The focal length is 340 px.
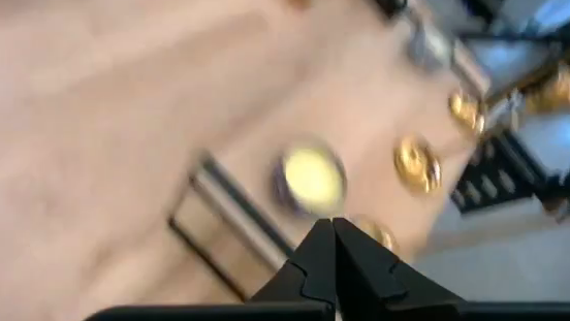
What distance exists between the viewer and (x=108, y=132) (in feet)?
1.282

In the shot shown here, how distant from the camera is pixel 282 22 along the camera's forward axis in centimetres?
58.6

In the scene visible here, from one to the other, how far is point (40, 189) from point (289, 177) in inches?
10.41

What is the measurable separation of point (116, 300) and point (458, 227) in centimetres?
185.4

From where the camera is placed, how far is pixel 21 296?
0.304m

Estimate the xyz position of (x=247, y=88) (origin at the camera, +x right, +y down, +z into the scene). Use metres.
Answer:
(-0.055, -0.106, 0.499)

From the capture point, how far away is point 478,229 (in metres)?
1.850

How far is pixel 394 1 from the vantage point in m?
0.739

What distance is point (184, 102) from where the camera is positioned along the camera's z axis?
0.446 meters

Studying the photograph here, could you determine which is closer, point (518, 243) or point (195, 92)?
point (195, 92)

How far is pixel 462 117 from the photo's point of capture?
436 millimetres

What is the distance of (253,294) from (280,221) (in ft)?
0.521

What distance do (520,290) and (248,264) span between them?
2085 mm

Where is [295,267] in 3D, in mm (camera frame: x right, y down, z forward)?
(2, 23, 71)

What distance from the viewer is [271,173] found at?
11.40 inches

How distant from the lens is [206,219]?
40.2 centimetres

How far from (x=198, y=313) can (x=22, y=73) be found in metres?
0.452

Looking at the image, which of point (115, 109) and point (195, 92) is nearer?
point (115, 109)

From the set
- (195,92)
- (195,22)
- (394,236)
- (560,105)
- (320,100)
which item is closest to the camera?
(560,105)

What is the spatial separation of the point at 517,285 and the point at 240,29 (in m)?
2.125

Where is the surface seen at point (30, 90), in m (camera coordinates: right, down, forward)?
(-0.276, -0.076, 0.372)

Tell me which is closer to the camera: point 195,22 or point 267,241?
point 267,241

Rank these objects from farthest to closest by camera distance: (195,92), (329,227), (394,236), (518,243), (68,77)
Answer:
1. (518,243)
2. (195,92)
3. (68,77)
4. (394,236)
5. (329,227)
